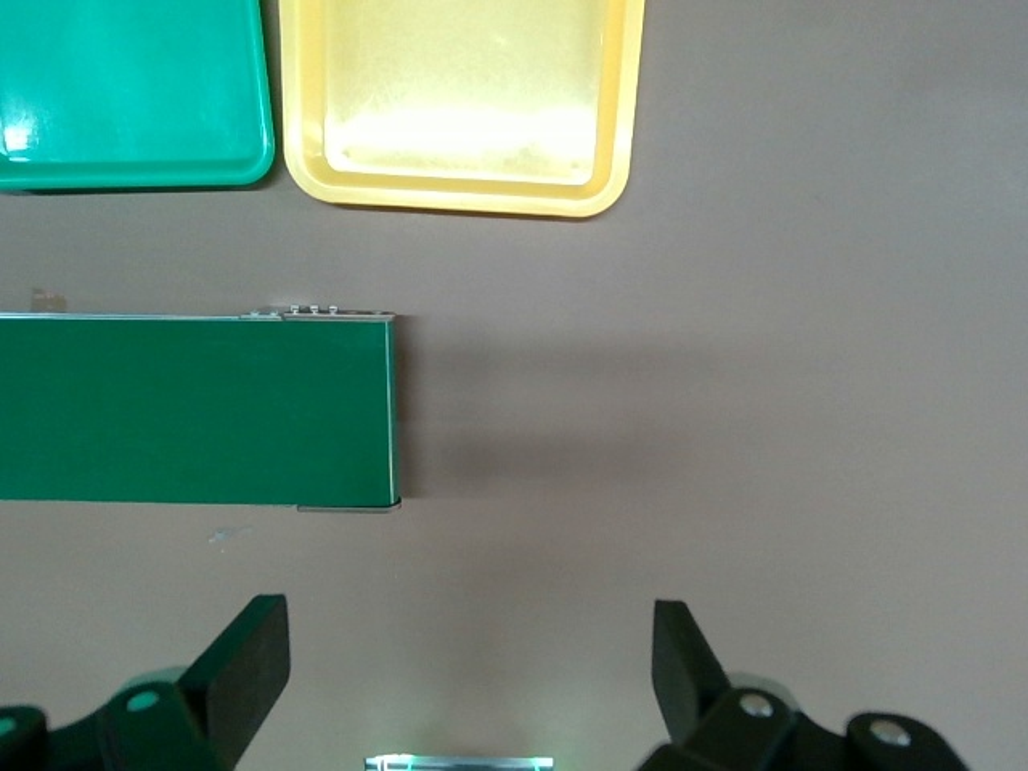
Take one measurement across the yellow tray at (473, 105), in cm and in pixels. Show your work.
Real size ~ 26.4 cm
Edge pixels: (285, 108), (633, 108)
Size in pixels = 633 - 285 = 348 px
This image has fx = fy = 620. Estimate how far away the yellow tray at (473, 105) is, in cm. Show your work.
Distance from the camera = focal length * real size / size in pixels = 620 * 26.4 / 348 = 47.0 cm
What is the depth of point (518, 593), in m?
0.599
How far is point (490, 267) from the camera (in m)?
0.523
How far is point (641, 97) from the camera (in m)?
0.489
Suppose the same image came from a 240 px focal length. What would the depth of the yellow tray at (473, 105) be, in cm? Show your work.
Distance from the camera = focal length * real size / size in pixels = 240 * 26.4 / 348 = 18.2 cm
